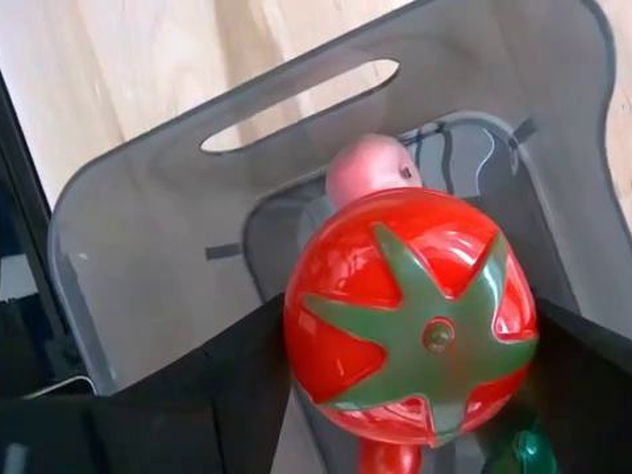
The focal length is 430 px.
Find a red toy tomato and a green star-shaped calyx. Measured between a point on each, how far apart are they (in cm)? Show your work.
Red toy tomato: at (411, 317), depth ≈ 7.7 cm
Green star-shaped calyx: at (449, 356), depth ≈ 7.8 cm
Difference in the image plane ≈ 1.0 cm
Depth difference = 7.8 - 7.7 = 0.1 cm
Total distance = sqrt(difference in the image plane^2 + depth difference^2) = sqrt(1.0^2 + 0.1^2) = 1.0 cm
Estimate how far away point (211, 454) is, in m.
0.061
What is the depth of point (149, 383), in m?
0.063
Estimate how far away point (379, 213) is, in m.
0.083
